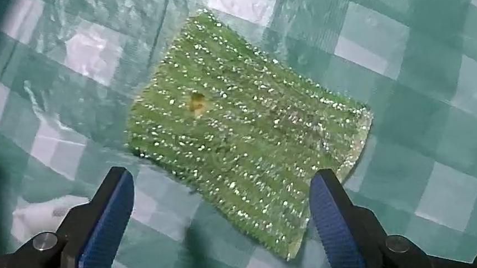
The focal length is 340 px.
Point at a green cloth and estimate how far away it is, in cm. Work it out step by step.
Position in the image: (235, 124)
Endpoints: (204, 197), (286, 67)
Apparent size = √((286 − 204)² + (197 − 67)²) = 154 px
Real size ≈ 7.3 cm
Distance = focal length × real size ÷ apparent size = 340 × 7.3 ÷ 154 = 16.1 cm
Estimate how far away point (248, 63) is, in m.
0.162
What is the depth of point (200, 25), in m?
0.172
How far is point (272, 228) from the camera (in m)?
0.152
